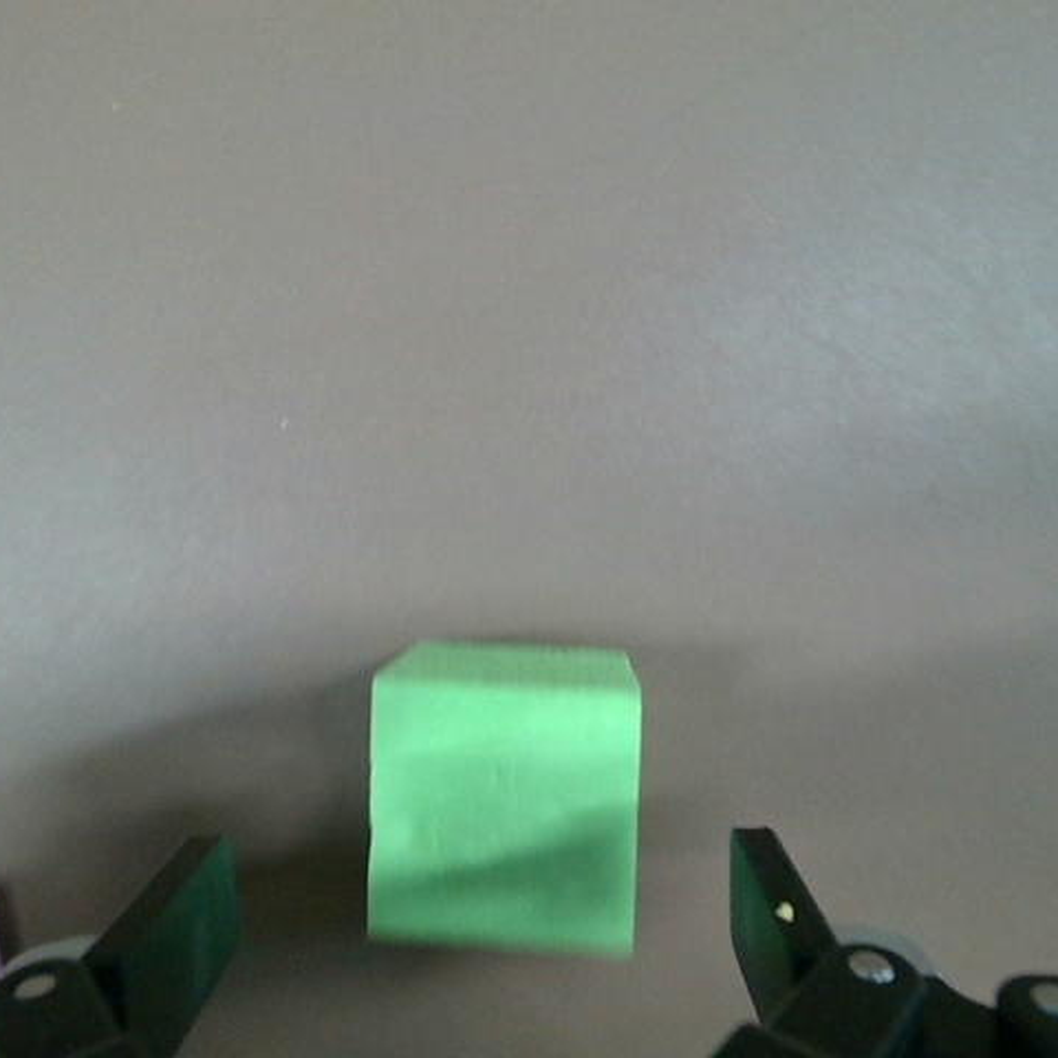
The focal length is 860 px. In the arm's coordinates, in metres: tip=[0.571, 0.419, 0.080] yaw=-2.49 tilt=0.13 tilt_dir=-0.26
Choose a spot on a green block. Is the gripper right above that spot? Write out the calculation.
Green block: pixel (503, 750)
Spot straight below the gripper: (501, 795)
Error right in the picture ~ 0.001 m
Error up in the picture ~ 0.011 m
Picture right, in the arm's axes = (cos(yaw), sin(yaw)) = (cos(-2.49), sin(-2.49)) = (-0.795, -0.606)
Picture up, in the arm's axes = (-sin(yaw), cos(yaw)) = (0.606, -0.795)
Move = error right * picture right + error up * picture up = 0.001 * (-0.795, -0.606) + 0.011 * (0.606, -0.795) = (0.006, -0.009) m
Goal = tip + move = (0.571, 0.419) + (0.006, -0.009) = (0.577, 0.410) m
Length of the move = sqrt(0.006**2 + (-0.009)**2) = 0.011 m
Lined up (within 0.02 m)? 0.011 < 0.02, so yes
